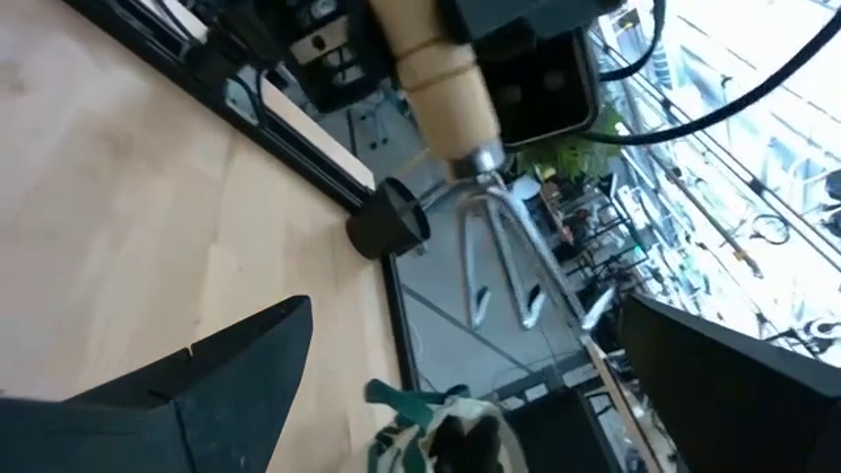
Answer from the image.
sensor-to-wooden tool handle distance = 9.2 centimetres.
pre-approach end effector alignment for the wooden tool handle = 0.7 centimetres to the left, 5.7 centimetres up.
